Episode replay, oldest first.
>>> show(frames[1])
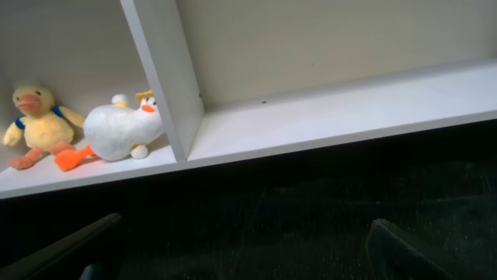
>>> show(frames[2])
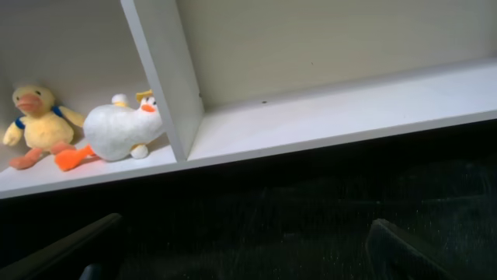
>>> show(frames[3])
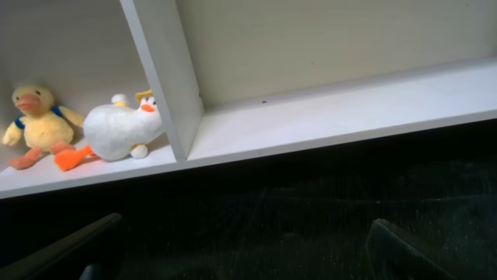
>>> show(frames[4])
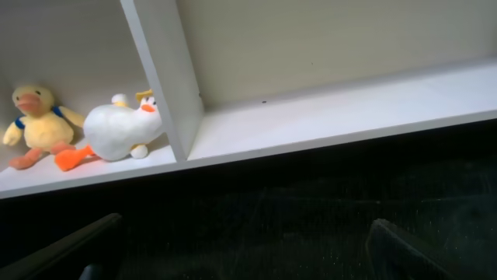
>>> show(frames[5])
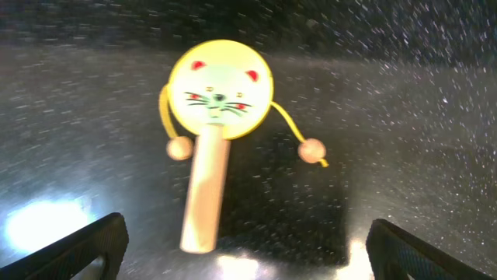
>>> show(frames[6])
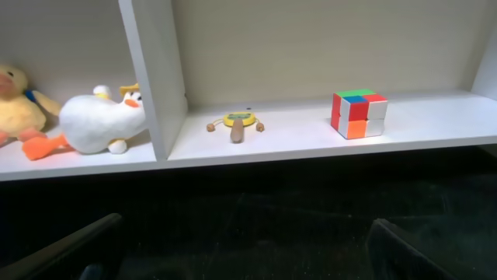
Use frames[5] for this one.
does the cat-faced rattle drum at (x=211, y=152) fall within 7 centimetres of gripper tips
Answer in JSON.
{"result": true}
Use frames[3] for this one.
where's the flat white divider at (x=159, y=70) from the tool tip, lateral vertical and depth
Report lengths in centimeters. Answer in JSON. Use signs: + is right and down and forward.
{"right_cm": -10.2, "down_cm": -1.1, "forward_cm": 21.1}
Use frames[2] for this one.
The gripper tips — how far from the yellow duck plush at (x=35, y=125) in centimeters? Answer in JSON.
{"result_cm": 44.3}
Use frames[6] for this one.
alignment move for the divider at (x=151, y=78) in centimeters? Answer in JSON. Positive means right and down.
{"right_cm": -11.1, "down_cm": -0.2}
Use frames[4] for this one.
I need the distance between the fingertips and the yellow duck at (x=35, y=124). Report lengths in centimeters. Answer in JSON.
{"result_cm": 44.3}
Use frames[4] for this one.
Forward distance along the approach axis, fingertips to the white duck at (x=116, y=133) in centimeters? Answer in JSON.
{"result_cm": 21.0}
